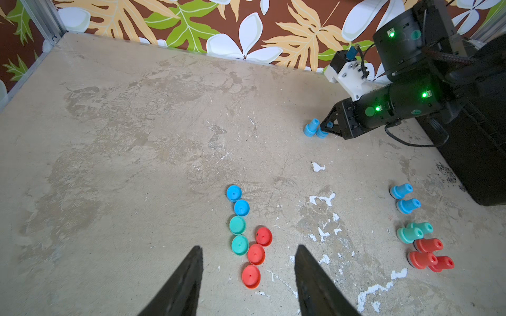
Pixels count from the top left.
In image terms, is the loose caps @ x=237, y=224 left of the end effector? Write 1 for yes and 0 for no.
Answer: 1
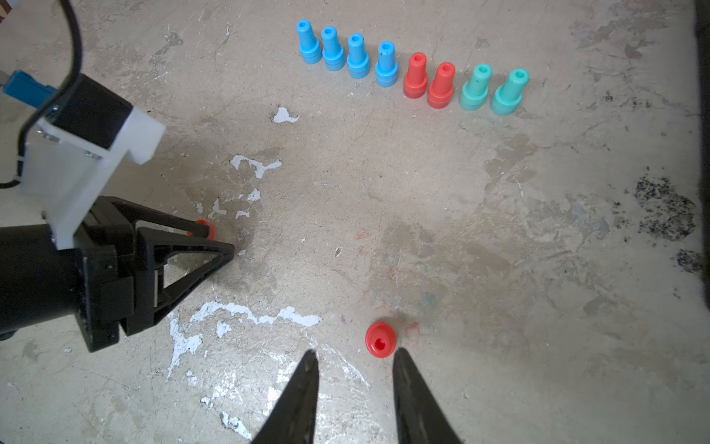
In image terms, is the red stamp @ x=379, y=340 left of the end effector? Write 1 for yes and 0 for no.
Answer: 0
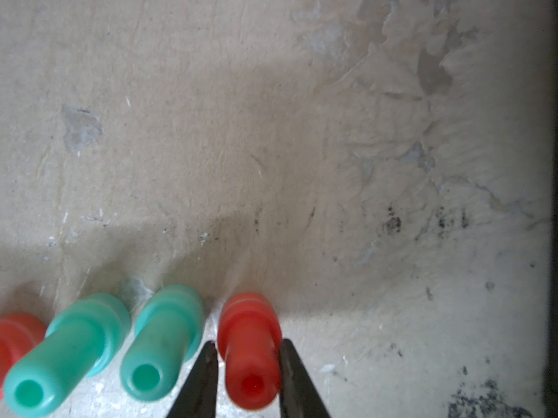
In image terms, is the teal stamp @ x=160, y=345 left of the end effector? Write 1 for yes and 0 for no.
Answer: 1
